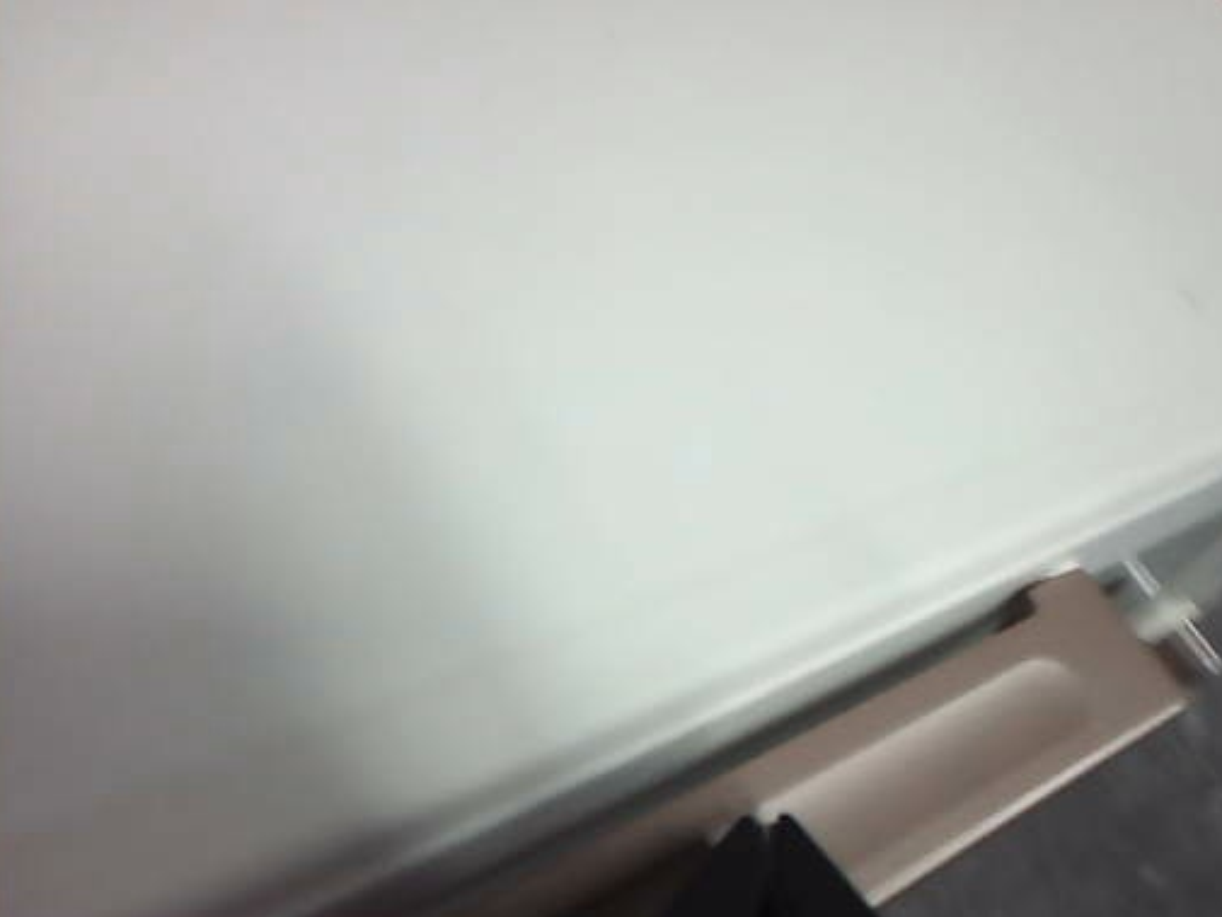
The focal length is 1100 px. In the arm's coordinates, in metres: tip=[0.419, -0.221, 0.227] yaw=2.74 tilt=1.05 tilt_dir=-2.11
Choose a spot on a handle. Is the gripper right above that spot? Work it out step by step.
Handle: pixel (966, 751)
Spot straight below the gripper: (777, 846)
Offset right in the image ~ 0.025 m
Offset up in the image ~ 0.017 m
Image right, in the arm's axes = (cos(yaw), sin(yaw)) = (cos(2.74), sin(2.74)) = (-0.920, 0.391)
Image up, in the arm's axes = (-sin(yaw), cos(yaw)) = (-0.391, -0.920)
Move = offset right * image right + offset up * image up = 0.025 * (-0.920, 0.391) + 0.017 * (-0.391, -0.920) = (-0.030, -0.006) m
Target = tip + move = (0.419, -0.221) + (-0.030, -0.006) = (0.389, -0.227) m
Length of the move = sqrt((-0.030)**2 + (-0.006)**2) = 0.031 m
Lined up (within 0.02 m)? 0.031 >= 0.02, so no
